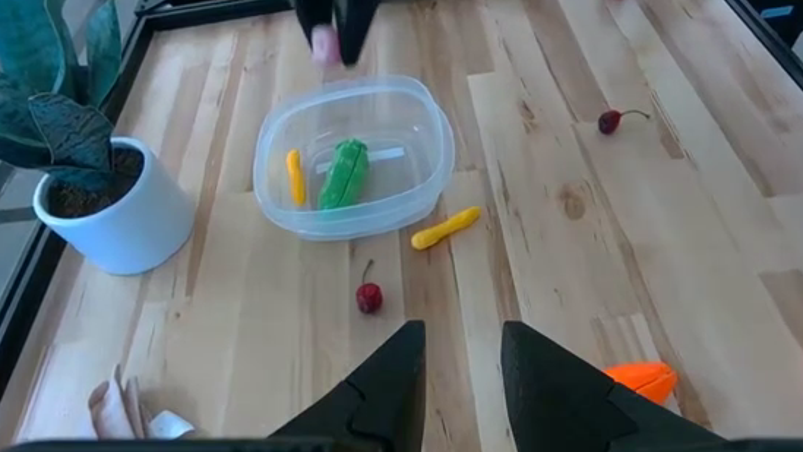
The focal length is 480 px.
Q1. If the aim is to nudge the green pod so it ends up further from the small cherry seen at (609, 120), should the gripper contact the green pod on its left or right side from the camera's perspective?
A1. right

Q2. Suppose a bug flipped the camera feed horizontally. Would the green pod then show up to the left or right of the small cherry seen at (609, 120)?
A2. right

